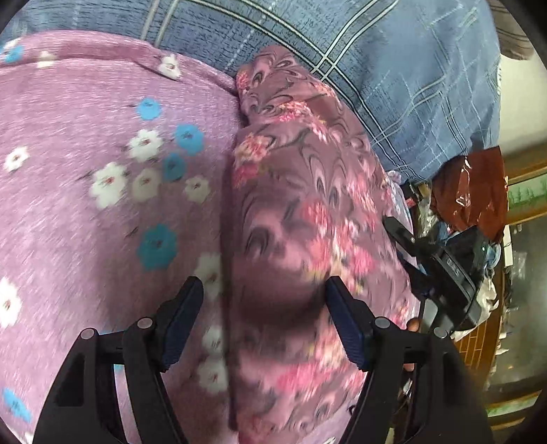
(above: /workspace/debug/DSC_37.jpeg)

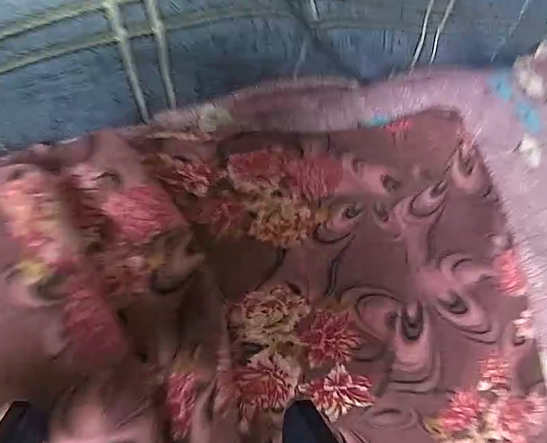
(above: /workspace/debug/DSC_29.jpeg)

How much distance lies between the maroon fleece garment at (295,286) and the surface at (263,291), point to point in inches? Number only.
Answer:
0.5
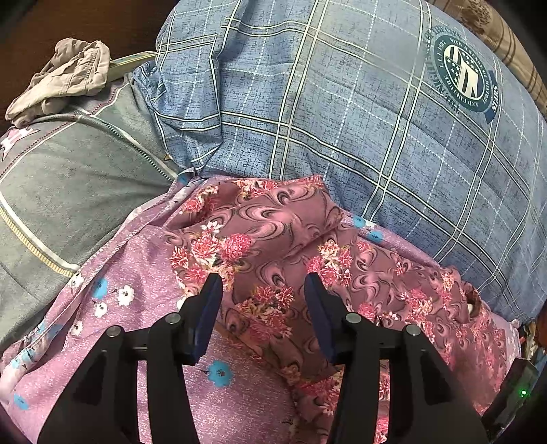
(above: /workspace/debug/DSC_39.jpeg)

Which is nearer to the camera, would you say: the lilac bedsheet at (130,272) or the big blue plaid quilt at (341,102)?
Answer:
lilac bedsheet
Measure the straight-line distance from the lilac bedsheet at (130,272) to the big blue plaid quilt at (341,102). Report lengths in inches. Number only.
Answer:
11.3
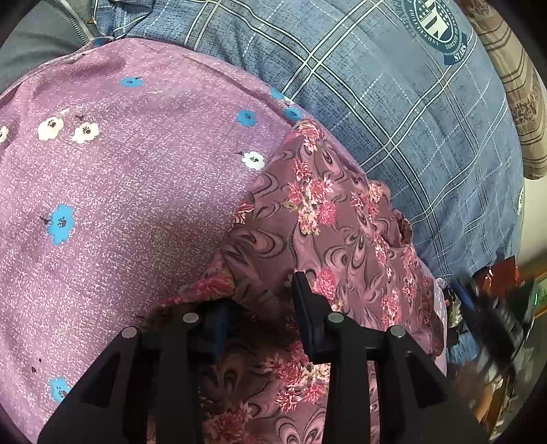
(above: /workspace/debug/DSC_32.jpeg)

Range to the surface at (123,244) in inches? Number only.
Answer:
3.9
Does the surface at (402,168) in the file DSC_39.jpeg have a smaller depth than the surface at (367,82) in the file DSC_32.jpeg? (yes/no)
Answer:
No
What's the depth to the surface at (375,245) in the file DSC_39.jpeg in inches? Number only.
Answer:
8.8
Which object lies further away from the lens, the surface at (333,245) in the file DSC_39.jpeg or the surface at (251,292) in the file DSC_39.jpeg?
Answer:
surface at (333,245) in the file DSC_39.jpeg
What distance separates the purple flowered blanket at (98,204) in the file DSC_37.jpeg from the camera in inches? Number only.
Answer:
3.7
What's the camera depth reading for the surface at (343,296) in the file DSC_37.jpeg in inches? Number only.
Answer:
3.6
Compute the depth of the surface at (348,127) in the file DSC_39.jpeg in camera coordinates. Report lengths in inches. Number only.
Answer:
9.0
